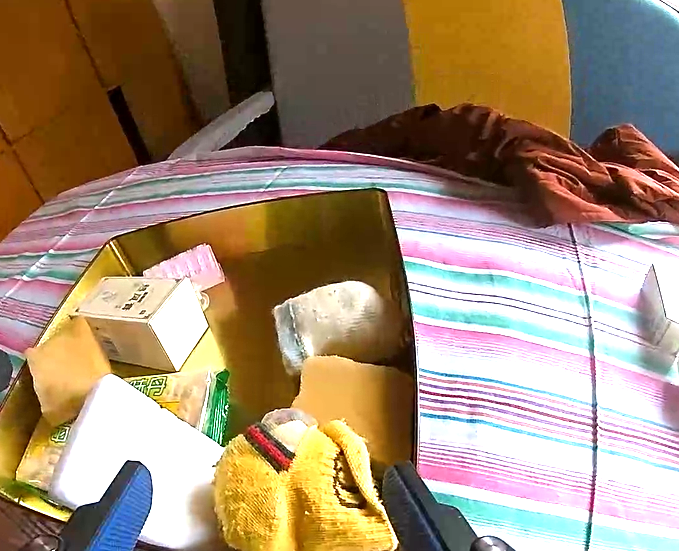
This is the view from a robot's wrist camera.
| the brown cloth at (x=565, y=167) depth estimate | 0.357 m. |
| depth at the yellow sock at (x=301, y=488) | 0.124 m. |
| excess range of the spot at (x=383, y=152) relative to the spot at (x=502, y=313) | 0.271 m. |
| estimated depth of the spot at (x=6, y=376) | 0.110 m. |
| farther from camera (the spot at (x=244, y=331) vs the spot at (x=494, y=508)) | The spot at (x=244, y=331). |
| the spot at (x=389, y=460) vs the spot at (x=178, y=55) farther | The spot at (x=178, y=55). |
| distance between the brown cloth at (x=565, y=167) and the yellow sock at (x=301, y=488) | 0.395 m. |
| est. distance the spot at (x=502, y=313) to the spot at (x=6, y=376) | 0.299 m. |
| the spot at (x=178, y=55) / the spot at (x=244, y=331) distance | 1.431 m. |
